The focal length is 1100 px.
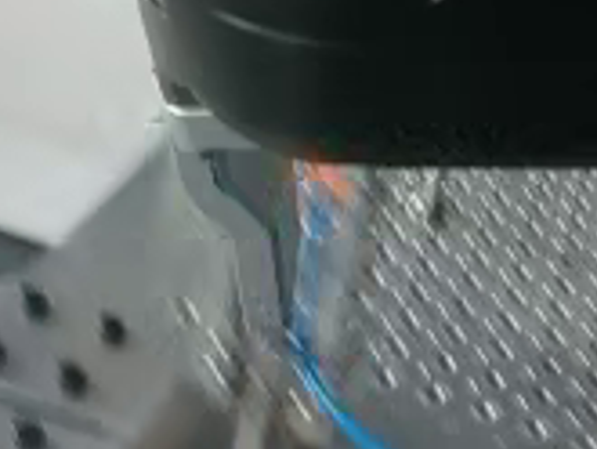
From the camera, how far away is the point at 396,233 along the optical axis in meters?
0.50

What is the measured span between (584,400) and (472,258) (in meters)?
0.10

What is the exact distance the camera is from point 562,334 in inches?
18.04

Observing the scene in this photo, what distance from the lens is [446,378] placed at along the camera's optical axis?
42.3 cm

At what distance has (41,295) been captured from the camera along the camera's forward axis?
425 mm

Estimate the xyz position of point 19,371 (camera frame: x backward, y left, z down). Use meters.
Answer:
(-0.392, 0.096, 0.051)

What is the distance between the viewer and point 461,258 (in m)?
0.49

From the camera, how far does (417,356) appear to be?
431mm

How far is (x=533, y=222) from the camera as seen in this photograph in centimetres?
53.1

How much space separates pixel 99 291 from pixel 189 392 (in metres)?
0.07

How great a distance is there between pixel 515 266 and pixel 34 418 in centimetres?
22.6

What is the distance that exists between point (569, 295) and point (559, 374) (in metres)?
0.06

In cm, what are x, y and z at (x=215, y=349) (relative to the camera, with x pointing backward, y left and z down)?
(-41.5, 3.1, 4.7)

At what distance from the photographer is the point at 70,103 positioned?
68.92 inches

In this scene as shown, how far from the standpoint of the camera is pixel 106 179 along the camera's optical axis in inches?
68.00

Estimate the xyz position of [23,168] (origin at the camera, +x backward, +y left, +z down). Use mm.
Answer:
(-1717, 414, -85)

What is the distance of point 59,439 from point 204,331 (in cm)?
7.4
